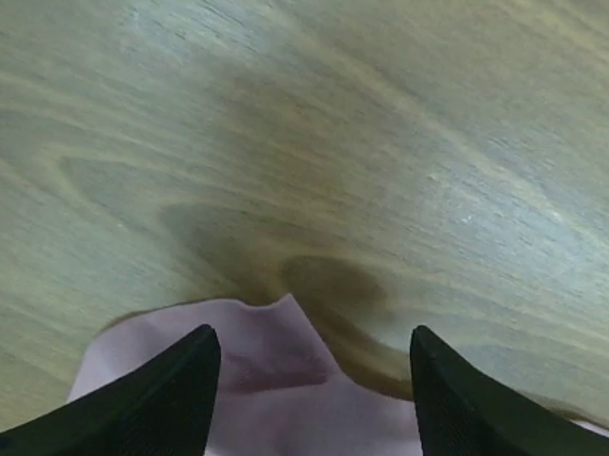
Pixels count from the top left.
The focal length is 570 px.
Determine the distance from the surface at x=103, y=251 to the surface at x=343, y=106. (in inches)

2.9 inches

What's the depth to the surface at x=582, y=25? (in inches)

5.8 inches

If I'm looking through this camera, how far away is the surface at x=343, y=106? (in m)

0.150 meters

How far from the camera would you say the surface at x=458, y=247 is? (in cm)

15.9 centimeters

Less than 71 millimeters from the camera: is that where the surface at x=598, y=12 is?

no

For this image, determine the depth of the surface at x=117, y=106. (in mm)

148 millimeters

